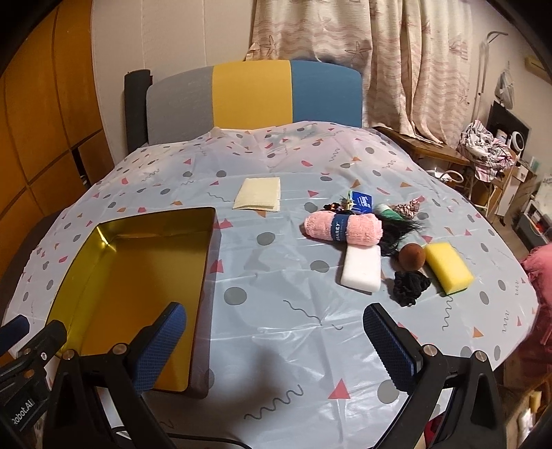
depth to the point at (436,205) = 43.4 centimeters.
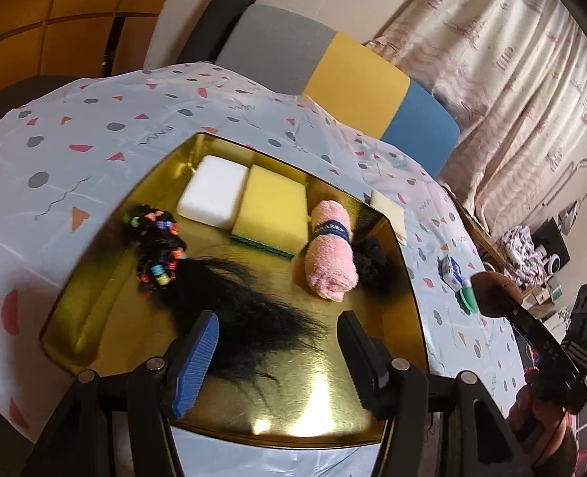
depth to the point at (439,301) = 38.4 centimeters.
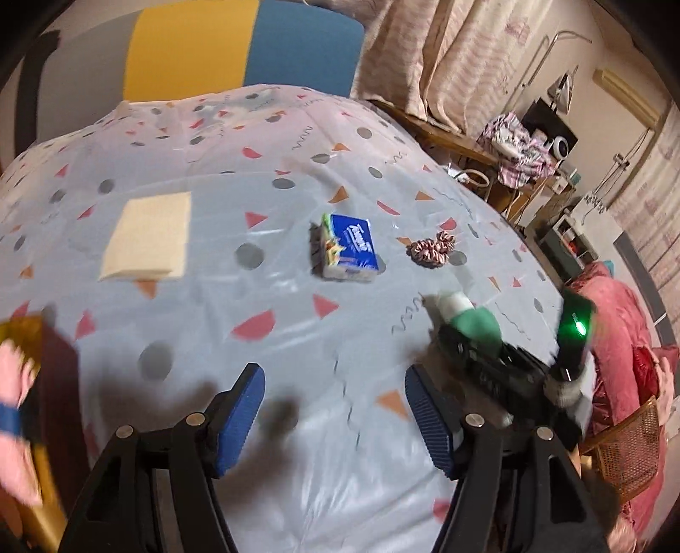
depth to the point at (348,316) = 24.0 centimeters.
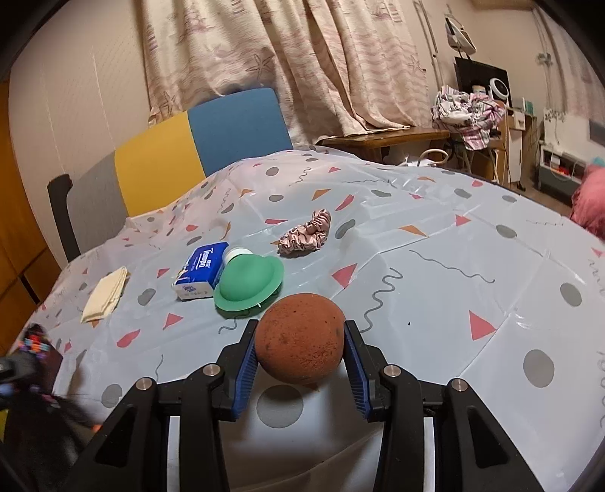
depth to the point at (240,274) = 20.7 centimeters.
